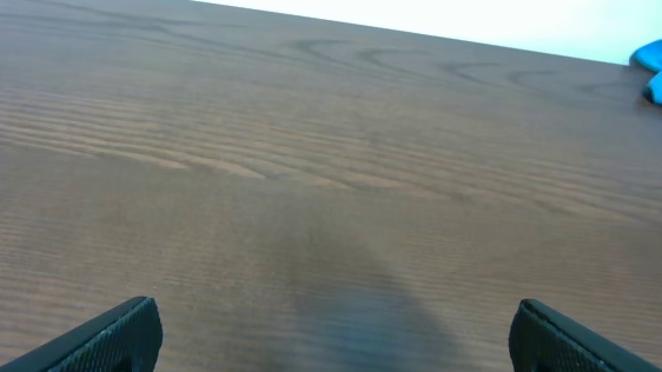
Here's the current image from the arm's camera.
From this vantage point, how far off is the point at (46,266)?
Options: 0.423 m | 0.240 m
0.240 m

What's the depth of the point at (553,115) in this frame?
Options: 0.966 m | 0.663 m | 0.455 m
0.455 m

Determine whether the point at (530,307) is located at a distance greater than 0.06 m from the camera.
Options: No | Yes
Yes

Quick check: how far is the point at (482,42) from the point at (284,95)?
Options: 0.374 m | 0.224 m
0.374 m

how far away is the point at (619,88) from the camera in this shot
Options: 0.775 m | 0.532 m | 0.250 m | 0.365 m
0.532 m

